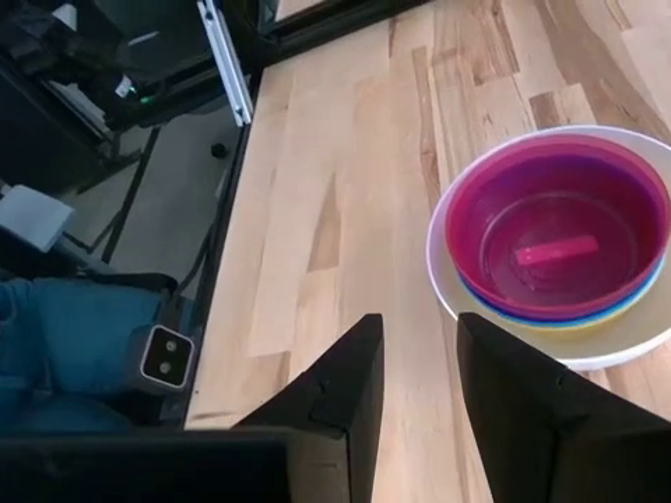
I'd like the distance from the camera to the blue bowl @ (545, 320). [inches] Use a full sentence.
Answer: From where the picture was taken, the blue bowl @ (545, 320) is about 9 inches away.
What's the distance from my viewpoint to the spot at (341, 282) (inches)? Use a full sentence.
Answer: The spot at (341, 282) is at a depth of 15 inches.
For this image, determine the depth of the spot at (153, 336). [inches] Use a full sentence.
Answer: The depth of the spot at (153, 336) is 15 inches.
